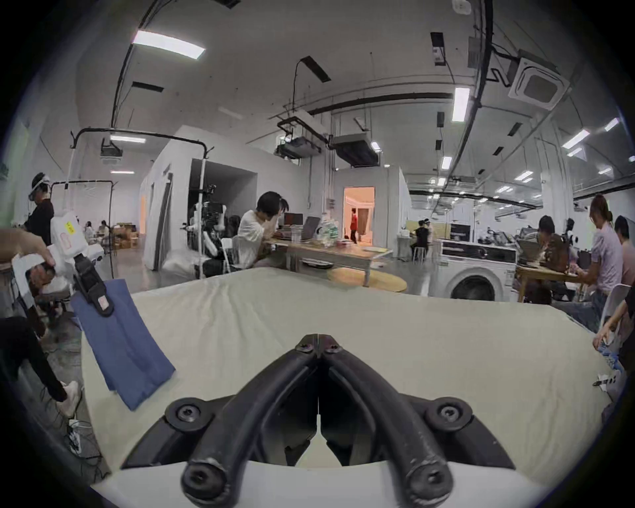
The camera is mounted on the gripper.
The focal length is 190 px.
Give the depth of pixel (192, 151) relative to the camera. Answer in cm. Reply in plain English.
The camera is separated from pixel (192, 151) by 305.7 cm.
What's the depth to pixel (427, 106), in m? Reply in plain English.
From where the picture was taken, pixel (427, 106) is about 4.170 m away.
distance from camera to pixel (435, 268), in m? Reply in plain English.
Pixel (435, 268) lies at roughly 1.180 m from the camera.
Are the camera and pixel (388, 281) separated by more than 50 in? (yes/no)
Yes.
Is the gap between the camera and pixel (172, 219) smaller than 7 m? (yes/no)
Yes.
